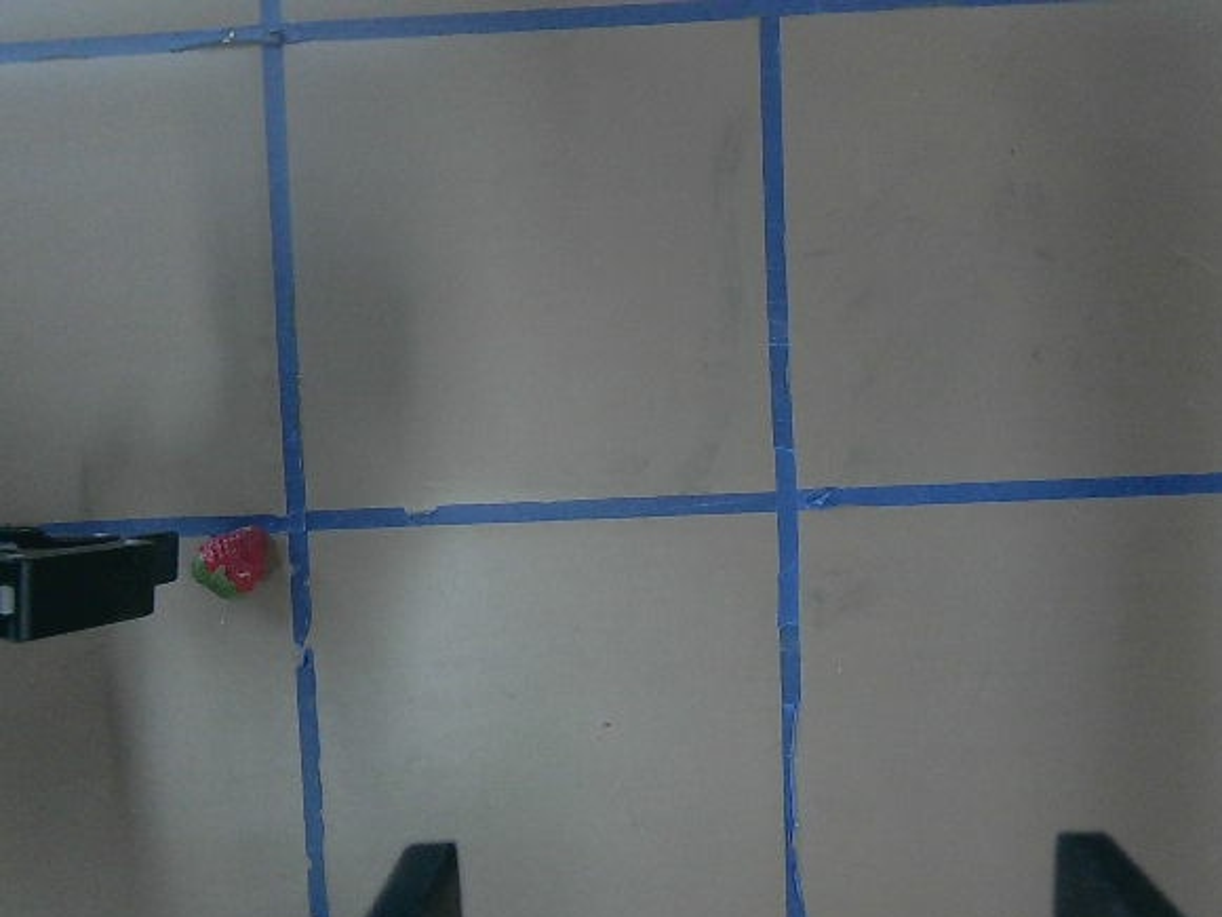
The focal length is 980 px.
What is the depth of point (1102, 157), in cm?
46.9
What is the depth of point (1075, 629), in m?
0.483
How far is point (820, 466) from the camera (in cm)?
48.1
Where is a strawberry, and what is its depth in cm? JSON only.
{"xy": [232, 559], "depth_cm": 46.0}
